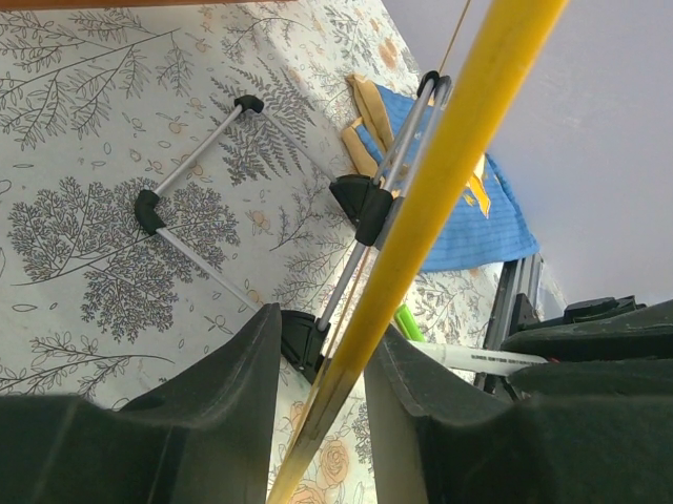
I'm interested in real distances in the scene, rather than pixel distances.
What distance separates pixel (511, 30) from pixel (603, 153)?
About 31.8 inches.
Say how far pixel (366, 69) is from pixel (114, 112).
Looks like 14.7 inches.
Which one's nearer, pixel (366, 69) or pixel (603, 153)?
pixel (366, 69)
